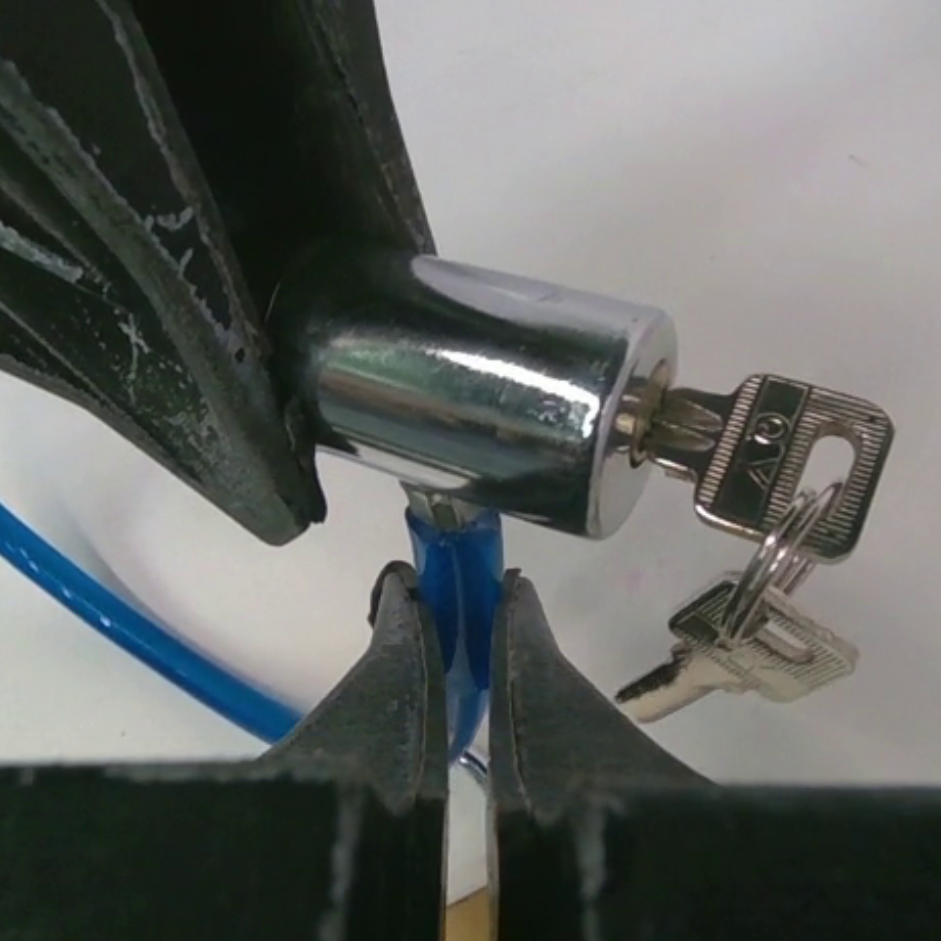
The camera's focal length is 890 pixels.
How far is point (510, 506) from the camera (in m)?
0.090
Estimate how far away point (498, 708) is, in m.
0.092
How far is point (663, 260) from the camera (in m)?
0.395
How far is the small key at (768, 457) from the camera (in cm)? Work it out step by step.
True span ≈ 2.3 cm
Edge pixels: (647, 420), (874, 490)
Span in the image = sqrt((874 - 647)^2 + (490 - 420)^2) = 238 px
Distance from the camera = focal length * true span / span in the image = 890 * 2.3 / 238 = 8.6 cm
